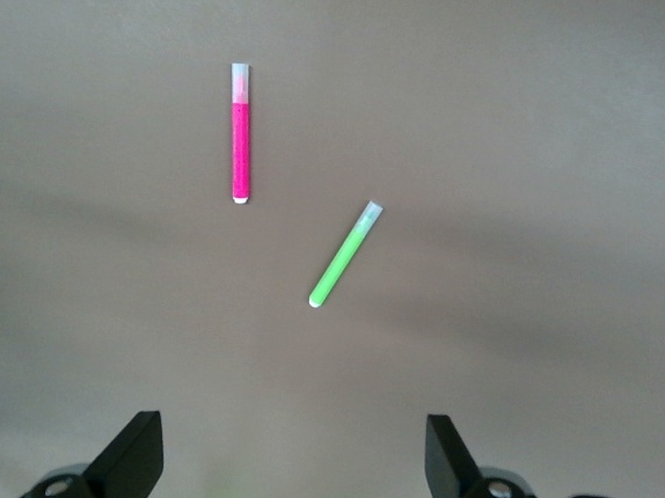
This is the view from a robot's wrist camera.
Q1. What lateral correction lines the TCP up with the green pen near (x=373, y=211)?
A) 60 millimeters to the left B) 60 millimeters to the right
A1. B)

Q2. Determine the lateral and vertical displacement of the end effector required to align it with the magenta pen near (x=239, y=110) in the end effector's frame.
A) 72 millimeters to the left and 174 millimeters up B) 72 millimeters to the right and 174 millimeters down C) 72 millimeters to the right and 174 millimeters up D) 72 millimeters to the left and 174 millimeters down
A2. A)

Q3. How much should the hand move up or down, in its own frame, to line up with the green pen near (x=373, y=211)?
A) 77 millimeters down B) 77 millimeters up
A3. B)

Q4. What's the approach-axis offset to the magenta pen near (x=239, y=110) from the fingertips?
A) 137 millimeters B) 289 millimeters
A4. B)

